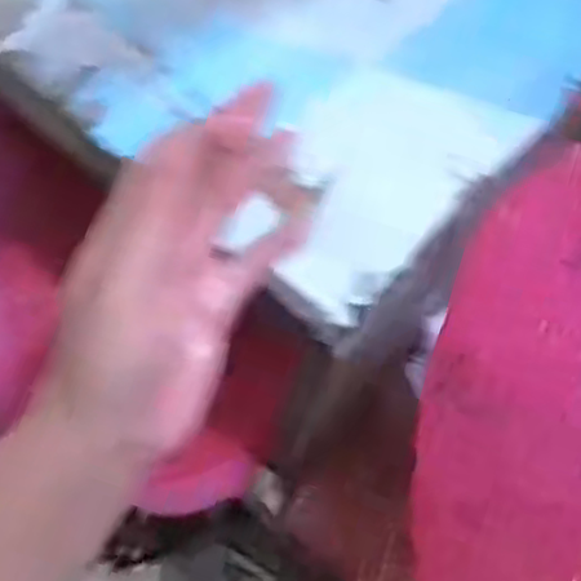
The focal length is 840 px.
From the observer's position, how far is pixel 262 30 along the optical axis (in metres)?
0.553

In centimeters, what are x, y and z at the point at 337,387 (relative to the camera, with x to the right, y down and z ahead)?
(3.7, 7.4, 65.9)

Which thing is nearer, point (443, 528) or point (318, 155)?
point (443, 528)

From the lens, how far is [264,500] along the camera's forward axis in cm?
65.0

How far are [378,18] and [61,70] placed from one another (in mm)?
223

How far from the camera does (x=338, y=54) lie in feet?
1.853

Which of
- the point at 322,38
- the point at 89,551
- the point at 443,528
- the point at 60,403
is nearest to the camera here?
the point at 60,403

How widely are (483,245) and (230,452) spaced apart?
0.260 m

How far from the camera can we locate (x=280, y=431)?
0.633m

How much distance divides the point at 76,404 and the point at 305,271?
29.0cm

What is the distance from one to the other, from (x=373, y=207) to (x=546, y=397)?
20.6cm

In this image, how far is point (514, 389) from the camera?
1.384ft

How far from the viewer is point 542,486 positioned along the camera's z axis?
0.409 meters

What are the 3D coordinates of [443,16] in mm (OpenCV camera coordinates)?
(112, -200, 589)

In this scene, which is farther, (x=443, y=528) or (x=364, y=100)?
(x=364, y=100)

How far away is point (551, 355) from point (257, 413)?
26.3 cm

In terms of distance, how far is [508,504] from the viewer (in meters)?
0.415

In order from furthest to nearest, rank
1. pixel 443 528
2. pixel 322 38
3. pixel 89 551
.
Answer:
pixel 322 38 > pixel 443 528 > pixel 89 551

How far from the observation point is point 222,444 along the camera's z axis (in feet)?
1.979

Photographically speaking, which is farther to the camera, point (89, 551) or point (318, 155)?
point (318, 155)

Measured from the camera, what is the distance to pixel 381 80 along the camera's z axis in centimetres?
56.8

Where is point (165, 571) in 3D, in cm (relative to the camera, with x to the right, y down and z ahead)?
(-18.6, 42.0, 134.7)

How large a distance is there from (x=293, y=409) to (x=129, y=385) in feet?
1.145
